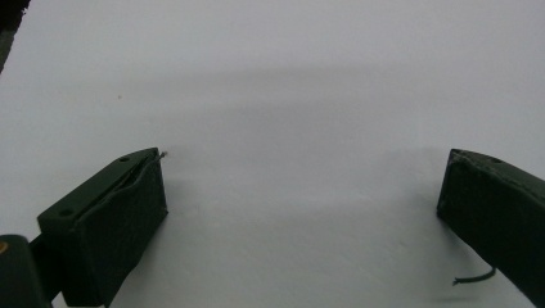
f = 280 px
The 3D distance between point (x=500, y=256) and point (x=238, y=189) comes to 101 mm.
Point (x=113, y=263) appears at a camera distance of 75 mm.
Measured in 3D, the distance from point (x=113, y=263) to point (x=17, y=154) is 120 mm.
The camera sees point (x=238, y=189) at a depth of 137 mm.
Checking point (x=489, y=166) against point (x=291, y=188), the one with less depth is point (x=489, y=166).
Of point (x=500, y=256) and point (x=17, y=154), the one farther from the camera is point (x=17, y=154).
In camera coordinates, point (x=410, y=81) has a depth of 159 mm.
